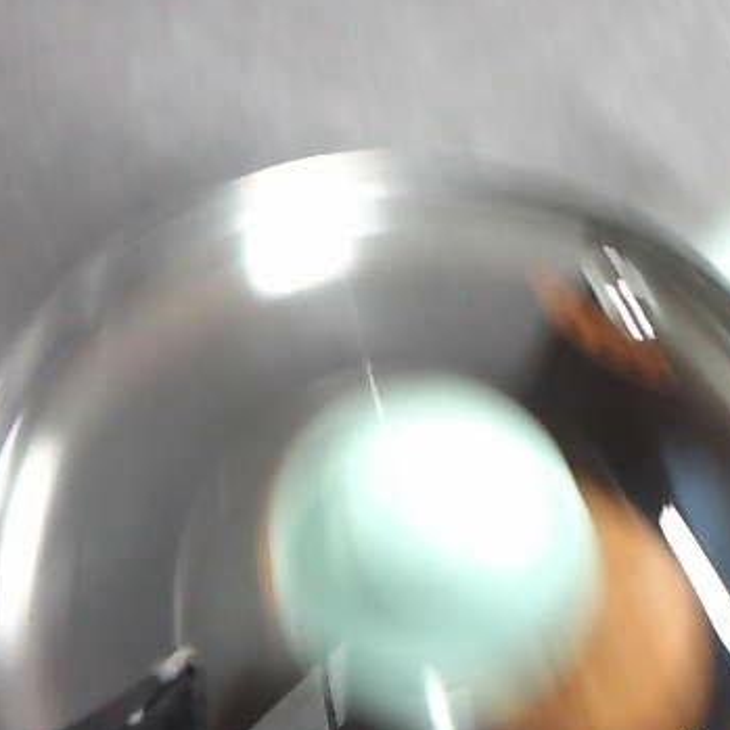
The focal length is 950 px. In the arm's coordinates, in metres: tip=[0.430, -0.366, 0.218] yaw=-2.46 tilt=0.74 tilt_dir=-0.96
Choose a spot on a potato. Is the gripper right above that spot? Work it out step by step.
Potato: at (628, 657)
Spot straight below the gripper: (499, 724)
Gap right in the picture ~ 0.024 m
Gap up in the picture ~ 0.012 m
Picture right, in the arm's axes = (cos(yaw), sin(yaw)) = (cos(-2.46), sin(-2.46)) = (-0.777, -0.630)
Picture up, in the arm's axes = (-sin(yaw), cos(yaw)) = (0.630, -0.777)
Move = gap right * picture right + gap up * picture up = 0.024 * (-0.777, -0.630) + 0.012 * (0.630, -0.777) = (-0.011, -0.024) m
Target = tip + move = (0.430, -0.366) + (-0.011, -0.024) = (0.419, -0.390) m
Length of the move = sqrt((-0.011)**2 + (-0.024)**2) = 0.026 m
Lined up (within 0.02 m)? 0.026 >= 0.02, so no
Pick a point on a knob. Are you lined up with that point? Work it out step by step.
Knob: at (429, 542)
Spot straight below the gripper: (499, 724)
Gap right in the picture ~ -0.012 m
Gap up in the picture ~ 0.021 m
Picture right, in the arm's axes = (cos(yaw), sin(yaw)) = (cos(-2.46), sin(-2.46)) = (-0.777, -0.630)
Picture up, in the arm's axes = (-sin(yaw), cos(yaw)) = (0.630, -0.777)
Move = gap right * picture right + gap up * picture up = -0.012 * (-0.777, -0.630) + 0.021 * (0.630, -0.777) = (0.023, -0.009) m
Target = tip + move = (0.430, -0.366) + (0.023, -0.009) = (0.453, -0.375) m
Length of the move = sqrt(0.023**2 + (-0.009)**2) = 0.025 m
Lined up (within 0.02 m)? 0.025 >= 0.02, so no
